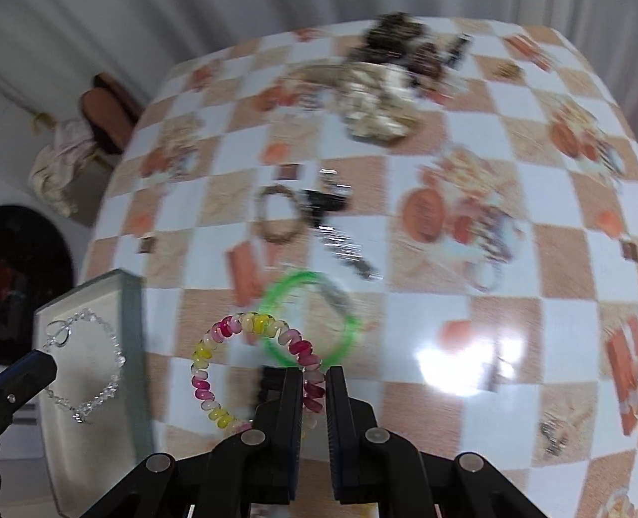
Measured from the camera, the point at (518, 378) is 18.2 centimetres away.
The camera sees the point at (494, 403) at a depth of 18.1 centimetres.
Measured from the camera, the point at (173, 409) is 23.9 centimetres away.
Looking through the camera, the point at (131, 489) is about 4.4 centimetres away.
